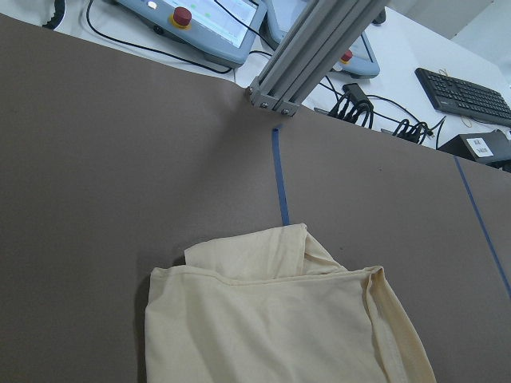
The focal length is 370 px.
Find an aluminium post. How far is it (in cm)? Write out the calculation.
Pixel: (311, 49)
Edge pixels: (291, 27), (334, 64)
Apparent span = sqrt((334 - 291)^2 + (64 - 27)^2) = 57 px
Real span ≈ 6.5 cm
Distance = focal length * real span / apparent span = 370 * 6.5 / 57 = 42.2 cm
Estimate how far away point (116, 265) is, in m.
0.310
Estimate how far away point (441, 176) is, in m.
0.629
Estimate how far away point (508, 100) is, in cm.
132.5
